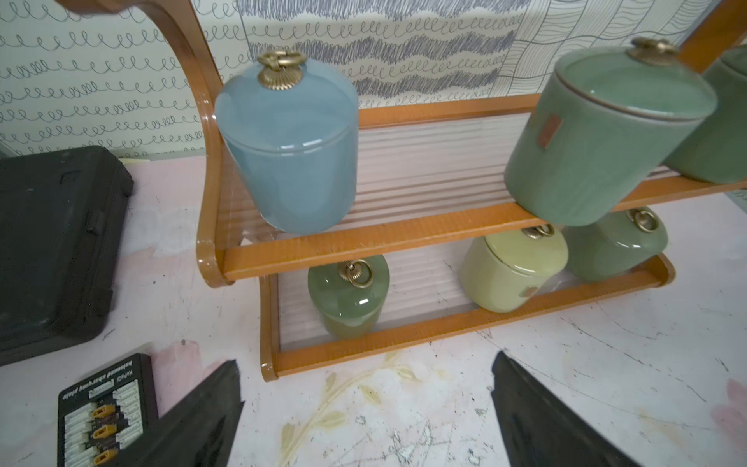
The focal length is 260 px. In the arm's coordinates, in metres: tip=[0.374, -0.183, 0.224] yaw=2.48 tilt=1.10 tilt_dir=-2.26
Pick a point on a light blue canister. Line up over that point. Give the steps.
Light blue canister: pixel (286, 107)
Spot straight below the gripper: (358, 411)
Offset right in the image ≈ -0.040 m
Offset up in the image ≈ 0.100 m
Image right, in the arm's axes = (cos(yaw), sin(yaw)) = (cos(2.48), sin(2.48)) = (-0.789, 0.614)
Image up, in the arm's axes = (-sin(yaw), cos(yaw)) = (-0.614, -0.789)
Move = offset right × image right + offset up × image up = -0.040 × (-0.789, 0.614) + 0.100 × (-0.614, -0.789) = (-0.030, -0.103) m
New position = tip + move = (0.374, -0.183) + (-0.030, -0.103) = (0.344, -0.286) m
Distance to move = √((-0.030)² + (-0.103)²) = 0.107 m
Lined up before the move (within 0.02 m)? 0.107 ≥ 0.02, so no
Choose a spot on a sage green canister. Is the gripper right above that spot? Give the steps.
Sage green canister: pixel (623, 101)
Spot straight below the gripper: (358, 411)
Offset right in the image ≈ 0.129 m
Offset up in the image ≈ 0.112 m
Image right, in the arm's axes = (cos(yaw), sin(yaw)) = (cos(2.48), sin(2.48)) = (-0.789, 0.614)
Image up, in the arm's axes = (-sin(yaw), cos(yaw)) = (-0.614, -0.789)
Move = offset right × image right + offset up × image up = 0.129 × (-0.789, 0.614) + 0.112 × (-0.614, -0.789) = (-0.171, -0.009) m
New position = tip + move = (0.374, -0.183) + (-0.171, -0.009) = (0.203, -0.192) m
Distance to move = √((-0.171)² + (-0.009)²) = 0.171 m
Lined up (within 0.02 m)? 0.171 ≥ 0.02, so no
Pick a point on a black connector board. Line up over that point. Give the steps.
Black connector board: pixel (107, 411)
Spot straight below the gripper: (358, 411)
Offset right in the image ≈ -0.229 m
Offset up in the image ≈ -0.001 m
Image right, in the arm's axes = (cos(yaw), sin(yaw)) = (cos(2.48), sin(2.48)) = (-0.789, 0.614)
Image up, in the arm's axes = (-sin(yaw), cos(yaw)) = (-0.614, -0.789)
Move = offset right × image right + offset up × image up = -0.229 × (-0.789, 0.614) + (-0.001) × (-0.614, -0.789) = (0.181, -0.140) m
New position = tip + move = (0.374, -0.183) + (0.181, -0.140) = (0.555, -0.323) m
Distance to move = √(0.181² + (-0.140)²) = 0.229 m
Lined up before the move (within 0.02 m)? 0.229 ≥ 0.02, so no
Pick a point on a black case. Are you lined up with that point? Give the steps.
Black case: pixel (66, 192)
Spot straight below the gripper: (358, 411)
Offset right in the image ≈ -0.342 m
Offset up in the image ≈ 0.194 m
Image right, in the arm's axes = (cos(yaw), sin(yaw)) = (cos(2.48), sin(2.48)) = (-0.789, 0.614)
Image up, in the arm's axes = (-sin(yaw), cos(yaw)) = (-0.614, -0.789)
Move = offset right × image right + offset up × image up = -0.342 × (-0.789, 0.614) + 0.194 × (-0.614, -0.789) = (0.151, -0.363) m
New position = tip + move = (0.374, -0.183) + (0.151, -0.363) = (0.525, -0.546) m
Distance to move = √(0.151² + (-0.363)²) = 0.393 m
Lined up (within 0.02 m)? 0.393 ≥ 0.02, so no
